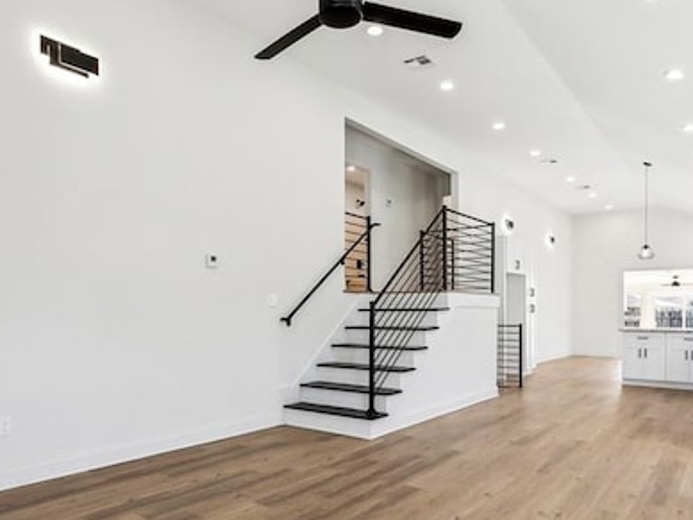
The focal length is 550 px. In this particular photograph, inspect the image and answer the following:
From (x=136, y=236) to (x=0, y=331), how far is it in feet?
3.94

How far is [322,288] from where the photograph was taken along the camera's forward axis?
20.2ft

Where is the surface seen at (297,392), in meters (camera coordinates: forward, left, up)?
(5.71, 0.52, -1.39)

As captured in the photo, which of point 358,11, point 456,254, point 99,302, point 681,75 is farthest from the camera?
point 456,254

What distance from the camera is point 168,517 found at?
302cm

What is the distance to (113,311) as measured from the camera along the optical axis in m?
4.10

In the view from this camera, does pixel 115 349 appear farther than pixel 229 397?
No

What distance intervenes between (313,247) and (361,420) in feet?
6.67

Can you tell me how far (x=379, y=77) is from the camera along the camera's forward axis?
6291mm

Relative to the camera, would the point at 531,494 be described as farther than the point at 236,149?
No

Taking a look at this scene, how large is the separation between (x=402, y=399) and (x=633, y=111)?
397 cm

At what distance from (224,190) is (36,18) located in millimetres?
1905

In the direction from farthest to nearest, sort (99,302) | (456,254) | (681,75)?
(456,254) → (681,75) → (99,302)

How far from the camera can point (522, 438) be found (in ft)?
16.3

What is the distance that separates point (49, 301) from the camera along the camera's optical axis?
12.2 feet

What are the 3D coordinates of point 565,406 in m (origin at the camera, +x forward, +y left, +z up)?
(6.63, -2.61, -1.77)

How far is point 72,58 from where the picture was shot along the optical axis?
3.93 m

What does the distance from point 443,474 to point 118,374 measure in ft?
8.27

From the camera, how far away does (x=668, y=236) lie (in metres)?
13.4

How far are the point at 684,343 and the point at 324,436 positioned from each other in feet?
19.6

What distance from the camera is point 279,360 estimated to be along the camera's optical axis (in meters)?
5.56

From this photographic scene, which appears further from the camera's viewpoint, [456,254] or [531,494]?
[456,254]

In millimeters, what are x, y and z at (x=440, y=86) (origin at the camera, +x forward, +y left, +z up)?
(6447, -1056, 1963)
